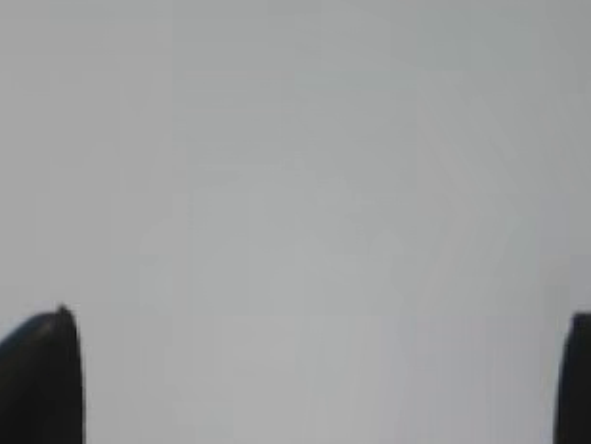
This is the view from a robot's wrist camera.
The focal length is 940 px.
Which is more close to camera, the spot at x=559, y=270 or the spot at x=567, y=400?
spot at x=567, y=400

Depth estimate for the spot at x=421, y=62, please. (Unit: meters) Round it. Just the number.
0.38

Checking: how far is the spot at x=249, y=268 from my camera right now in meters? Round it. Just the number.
0.34

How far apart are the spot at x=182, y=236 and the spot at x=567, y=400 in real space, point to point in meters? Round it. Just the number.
0.25

